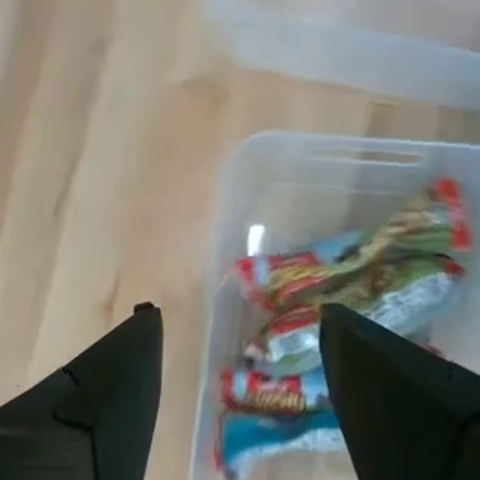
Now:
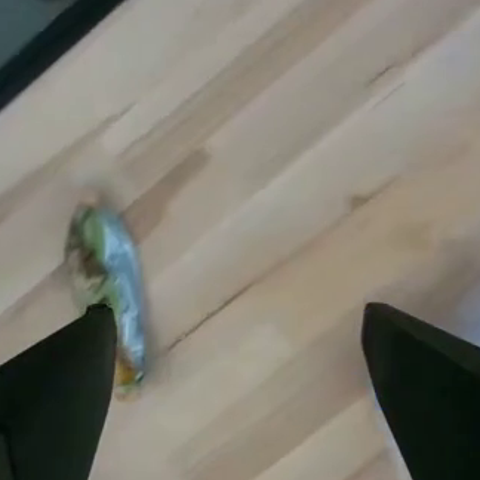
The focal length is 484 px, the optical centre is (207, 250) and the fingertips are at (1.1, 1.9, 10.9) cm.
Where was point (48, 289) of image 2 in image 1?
out of view
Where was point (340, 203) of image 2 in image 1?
[96, 317]
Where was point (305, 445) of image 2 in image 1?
out of view
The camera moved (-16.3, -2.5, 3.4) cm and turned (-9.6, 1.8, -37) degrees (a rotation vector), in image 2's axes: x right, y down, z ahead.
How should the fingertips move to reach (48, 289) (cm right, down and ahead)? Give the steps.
Same point in image 1: out of view, so can't triangulate
Estimated depth ≈ 29.6 cm
Right of the camera = (x − centre x) × depth / focal length = (48 − 207) × 29.6 / 484 = -9.7 cm
Down from the camera = (y − centre y) × depth / focal length = (289 − 250) × 29.6 / 484 = 2.4 cm
From the fingertips = (right, down, depth) − fingertips = (-9.7, 2.4, 29.6) − (1.1, 1.9, 10.9) = (-10.8, 0.5, 18.7) cm
Between the fingers? no
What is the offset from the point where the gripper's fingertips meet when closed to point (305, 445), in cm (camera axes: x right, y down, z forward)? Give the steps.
Same point in image 1: out of view, so can't triangulate
Estimated depth ≈ 29.0 cm
Right of the camera ≈ 6.0 cm
Down from the camera ≈ 11.8 cm
From the fingertips = (right, down, depth) − fingertips = (6.0, 11.8, 29.0) − (1.1, 1.9, 10.9) = (4.9, 9.9, 18.1) cm
Between the fingers? no
